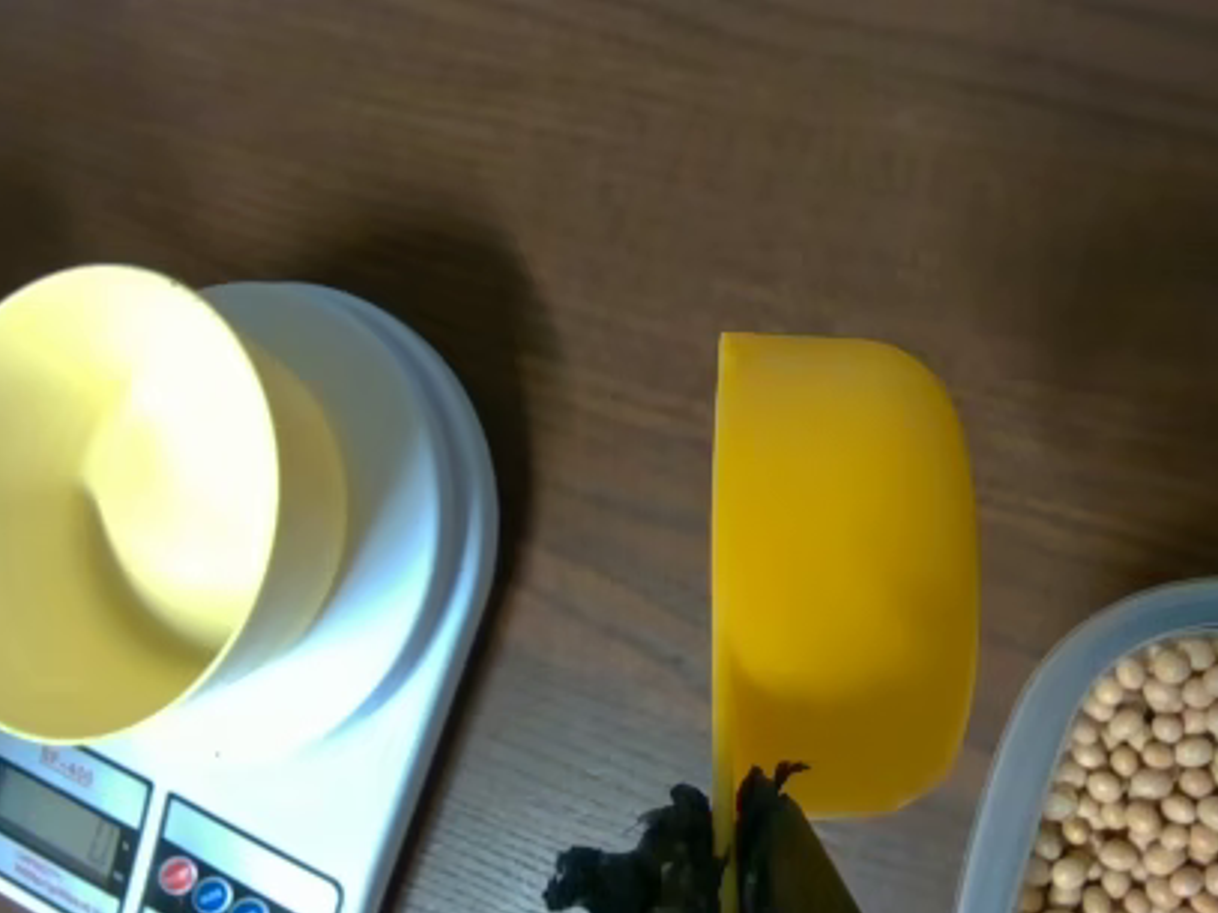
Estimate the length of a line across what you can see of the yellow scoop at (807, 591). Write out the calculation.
Real span ≈ 3.1 cm
Edges: (713, 591), (974, 591)
Apparent span = 974 - 713 = 261 px
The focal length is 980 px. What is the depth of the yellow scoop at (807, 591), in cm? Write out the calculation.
Depth = focal length · real span / apparent span = 980 · 3.1 / 261 = 11.6 cm
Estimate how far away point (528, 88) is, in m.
0.31
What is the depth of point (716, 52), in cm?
29.7
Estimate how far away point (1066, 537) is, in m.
0.26
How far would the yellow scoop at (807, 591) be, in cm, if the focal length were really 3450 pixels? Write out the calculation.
Depth = focal length · real span / apparent span = 3450 · 3.1 / 261 = 41.0 cm
